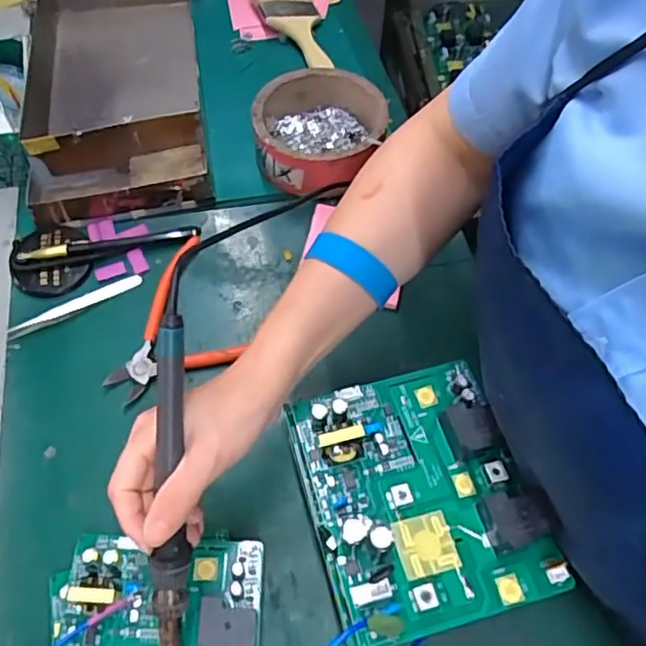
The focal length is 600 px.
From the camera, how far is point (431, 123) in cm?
36.0

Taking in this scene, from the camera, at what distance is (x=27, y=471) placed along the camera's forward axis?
0.424 m

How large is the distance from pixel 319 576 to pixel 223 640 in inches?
3.23

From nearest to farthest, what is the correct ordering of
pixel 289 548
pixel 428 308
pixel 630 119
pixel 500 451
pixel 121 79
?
pixel 630 119
pixel 500 451
pixel 289 548
pixel 428 308
pixel 121 79

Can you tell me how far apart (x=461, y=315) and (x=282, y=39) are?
1.269ft

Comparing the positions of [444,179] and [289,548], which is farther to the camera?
[289,548]

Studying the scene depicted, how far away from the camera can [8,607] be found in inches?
15.33

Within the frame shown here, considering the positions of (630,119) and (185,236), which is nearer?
(630,119)

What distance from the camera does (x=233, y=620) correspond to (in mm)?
354

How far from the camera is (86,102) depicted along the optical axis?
1.924 ft

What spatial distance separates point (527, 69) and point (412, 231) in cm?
11.2

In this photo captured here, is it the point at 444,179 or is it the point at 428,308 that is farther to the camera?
the point at 428,308

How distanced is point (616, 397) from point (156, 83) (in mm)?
567

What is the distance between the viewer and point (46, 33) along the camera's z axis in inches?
25.40

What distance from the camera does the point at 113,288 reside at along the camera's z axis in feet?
1.636

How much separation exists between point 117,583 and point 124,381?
143 millimetres

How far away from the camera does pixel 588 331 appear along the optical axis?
24.3 centimetres

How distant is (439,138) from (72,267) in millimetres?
323

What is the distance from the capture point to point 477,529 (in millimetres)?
349

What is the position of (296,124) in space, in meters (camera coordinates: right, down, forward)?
(-0.027, -0.196, 0.575)

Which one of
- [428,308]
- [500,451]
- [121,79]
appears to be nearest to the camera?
[500,451]

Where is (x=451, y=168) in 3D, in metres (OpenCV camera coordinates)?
(0.076, -0.093, 0.360)

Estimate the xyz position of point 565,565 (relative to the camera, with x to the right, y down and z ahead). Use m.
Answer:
(0.120, 0.119, 0.333)
